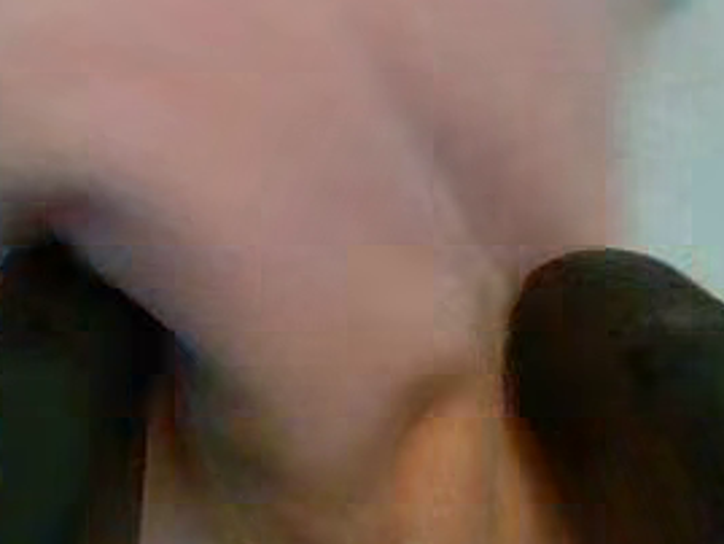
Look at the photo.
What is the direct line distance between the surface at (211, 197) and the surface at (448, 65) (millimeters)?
About 29 millimeters
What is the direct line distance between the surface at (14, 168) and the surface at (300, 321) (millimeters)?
About 22 millimeters
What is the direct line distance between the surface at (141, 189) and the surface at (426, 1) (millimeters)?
About 33 millimeters
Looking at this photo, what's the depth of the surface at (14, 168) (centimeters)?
About 7.2 centimeters
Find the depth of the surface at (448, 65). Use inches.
About 3.6 inches
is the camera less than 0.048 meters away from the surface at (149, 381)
No
